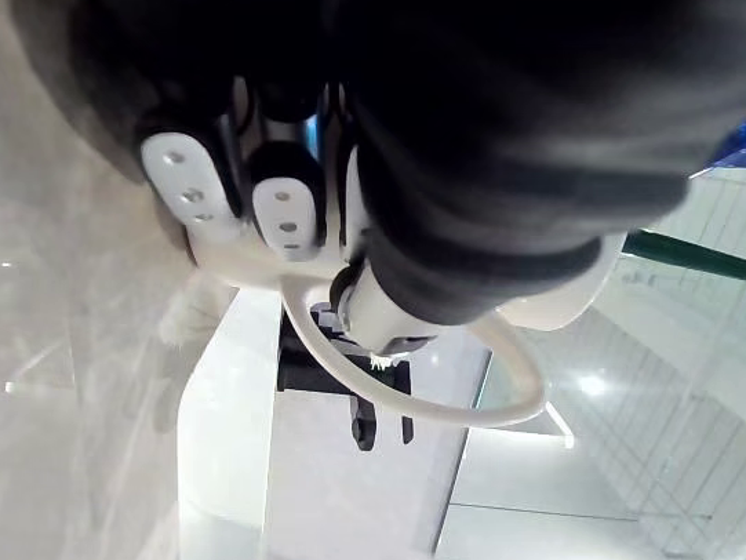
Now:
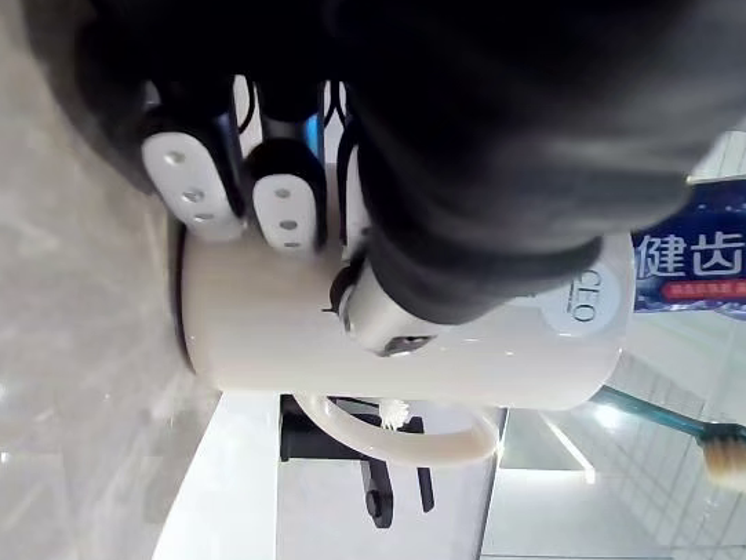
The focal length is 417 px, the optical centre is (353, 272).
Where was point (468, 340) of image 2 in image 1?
hidden
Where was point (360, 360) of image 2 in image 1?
hidden
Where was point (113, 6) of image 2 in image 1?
on the gripper
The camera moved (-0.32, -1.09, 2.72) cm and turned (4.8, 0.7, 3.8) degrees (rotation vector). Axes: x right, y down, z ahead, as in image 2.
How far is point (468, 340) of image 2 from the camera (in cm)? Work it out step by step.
In image 1: hidden, so can't triangulate
Depth ≈ 14.9 cm
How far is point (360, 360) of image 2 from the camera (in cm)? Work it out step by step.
In image 1: hidden, so can't triangulate
Depth ≈ 15.3 cm
